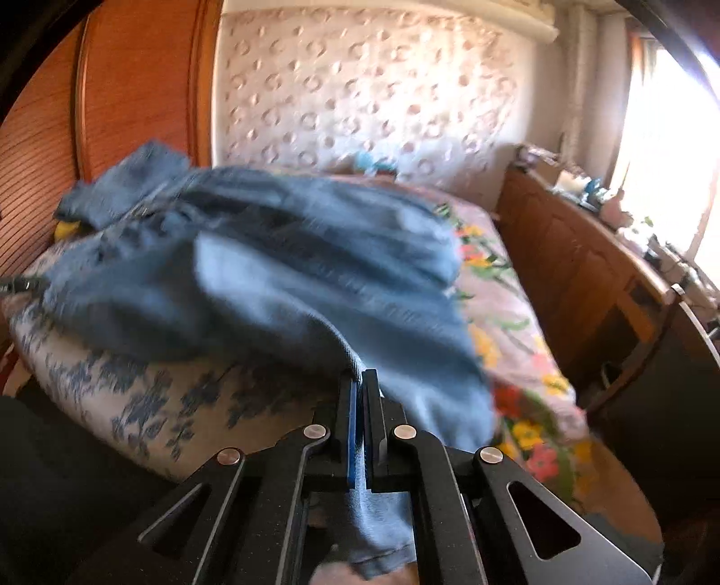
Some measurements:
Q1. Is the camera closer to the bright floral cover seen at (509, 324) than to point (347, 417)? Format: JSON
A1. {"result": false}

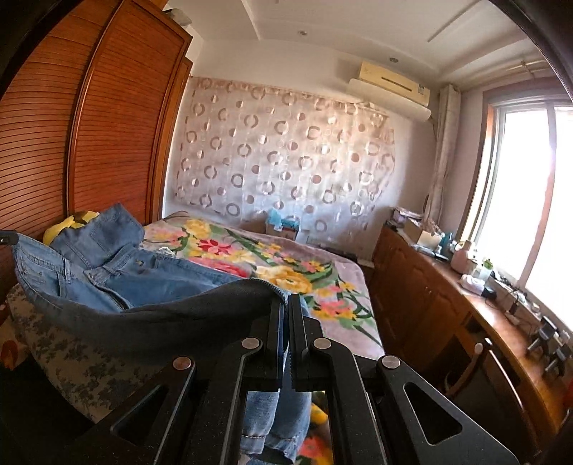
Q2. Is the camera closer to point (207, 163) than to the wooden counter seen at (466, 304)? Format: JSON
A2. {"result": false}

